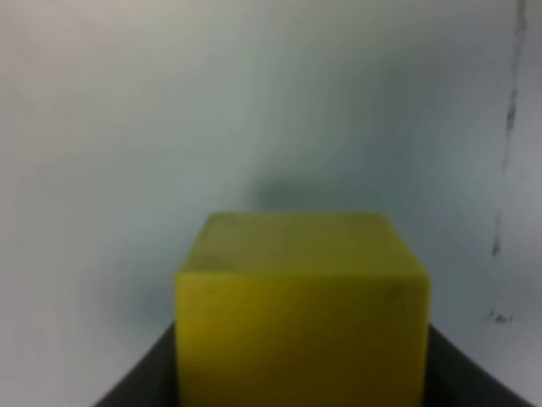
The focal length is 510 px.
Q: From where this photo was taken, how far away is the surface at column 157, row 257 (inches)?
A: 6.6 in or so.
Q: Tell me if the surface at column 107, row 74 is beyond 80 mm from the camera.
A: Yep
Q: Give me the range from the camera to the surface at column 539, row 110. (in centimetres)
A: About 16.3 cm.
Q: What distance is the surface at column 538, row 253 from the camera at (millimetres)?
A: 182 mm from the camera.
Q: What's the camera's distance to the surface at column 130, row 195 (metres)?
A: The depth is 0.158 m.
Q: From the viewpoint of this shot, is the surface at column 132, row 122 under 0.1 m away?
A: Nope
